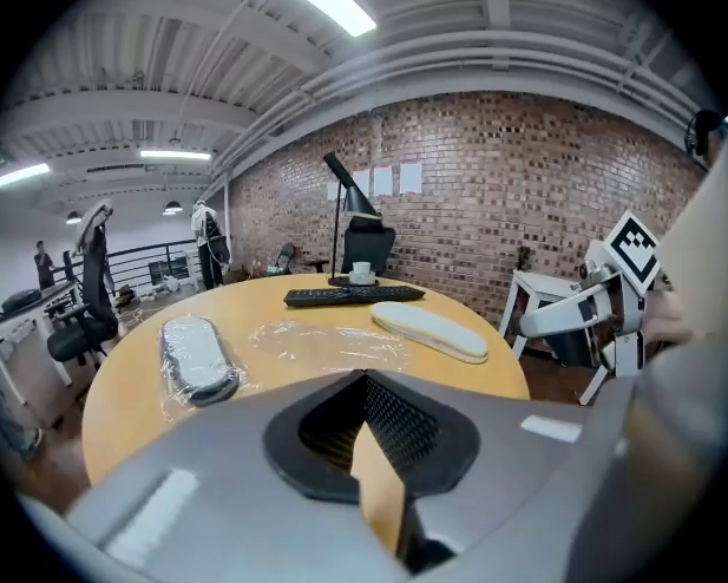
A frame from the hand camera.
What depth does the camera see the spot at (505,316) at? 1.34 m
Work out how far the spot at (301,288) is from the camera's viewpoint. 0.68 m
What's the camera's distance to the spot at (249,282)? 0.75 m
